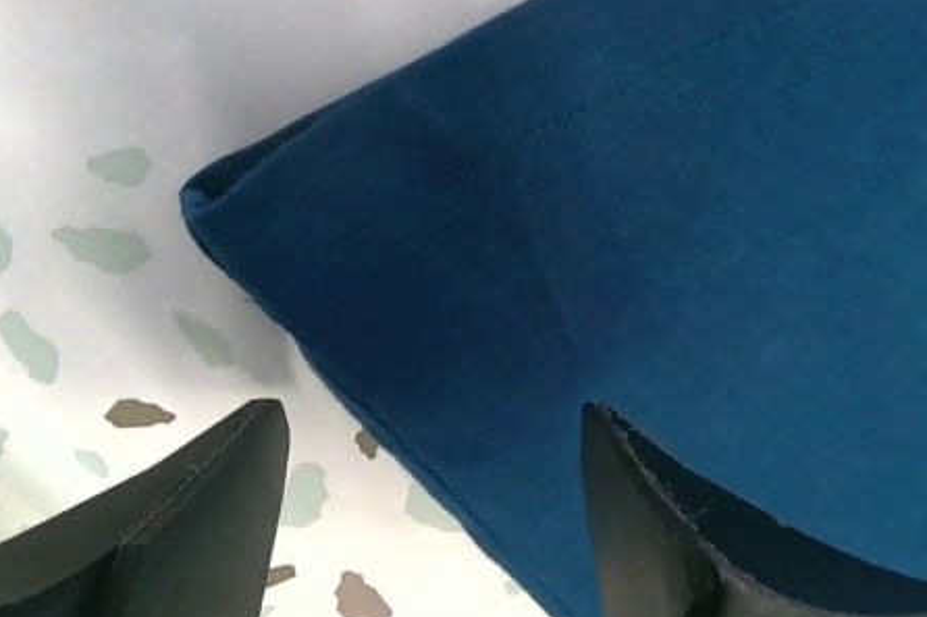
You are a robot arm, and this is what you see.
Which way, and how far, should the hand shift sideways to be centered on the blue cloth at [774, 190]? Answer: 61 mm right
Along the line the hand is pointing, how far ahead of the fingertips does the blue cloth lie? Answer: 27 mm
